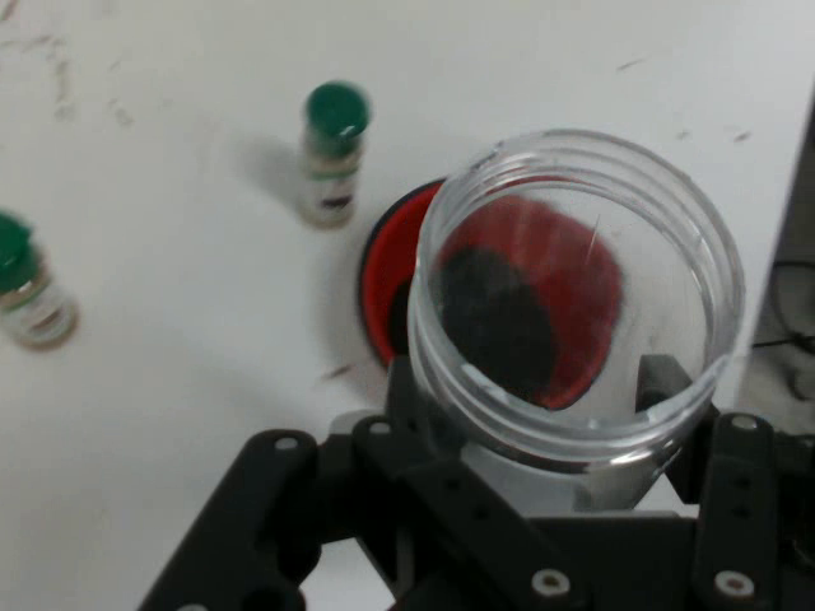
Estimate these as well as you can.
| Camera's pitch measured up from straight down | 24 deg |
